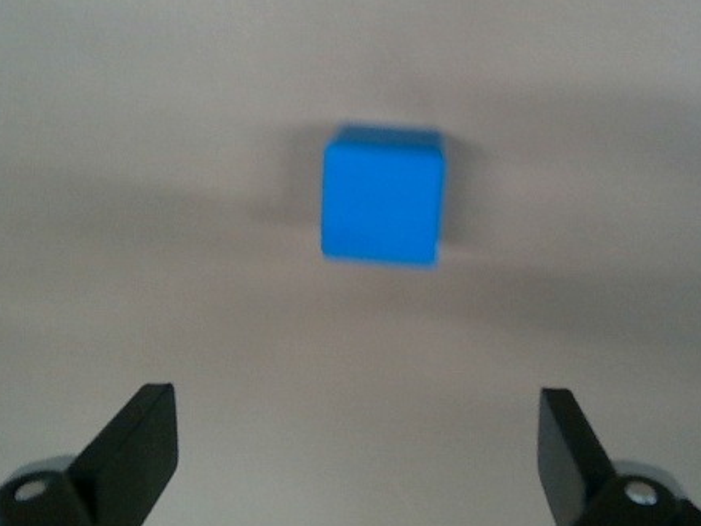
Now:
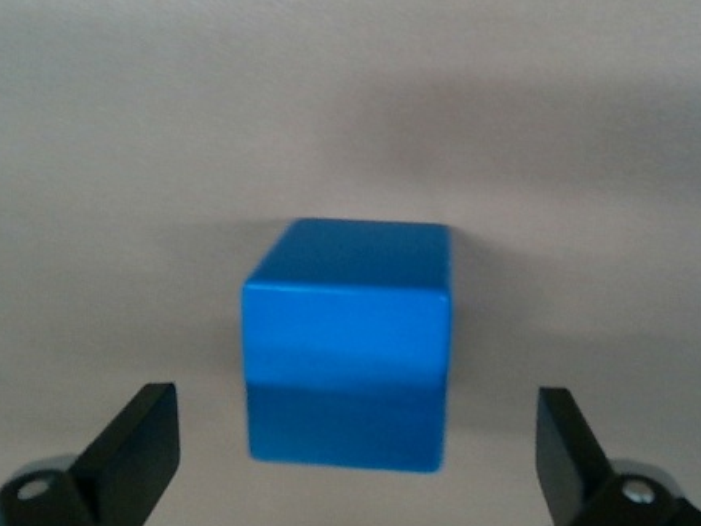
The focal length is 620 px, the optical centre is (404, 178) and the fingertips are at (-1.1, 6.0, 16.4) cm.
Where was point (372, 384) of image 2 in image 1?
[397, 216]
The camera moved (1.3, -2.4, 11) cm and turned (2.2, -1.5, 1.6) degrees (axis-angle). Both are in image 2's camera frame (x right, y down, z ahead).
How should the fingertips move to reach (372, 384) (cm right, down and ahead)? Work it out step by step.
Same point in image 1: (397, 216)
Lens distortion: small
Without the rotation = (397, 216) rotated by (-2.2, 1.5, -1.6) degrees = (415, 240)
Shift in y = 240 - 384 = -144 px
Pixels from centre = 240 - 178 = 62 px
Depth = (focal length * move down - pixels from centre * move ahead) / shift = (620 * (-2.4) - 62 * 11) / (-144) = (-1488 - 682) / (-144) = -2170 / (-144) = 15.1 cm
Right of the camera = (x - centre x) * depth / focal length = (372 - 404) * 15.1 / 620 = -0.8 cm
Down from the camera = (y - centre y) * depth / focal length = (384 - 178) * 15.1 / 620 = 5.0 cm
From the fingertips = (right, down, depth) - fingertips = (-0.8, 5.0, 15.1) - (-1.1, 6.0, 16.4) = (0.3, -1.0, -1.3) cm
Between the fingers? maybe
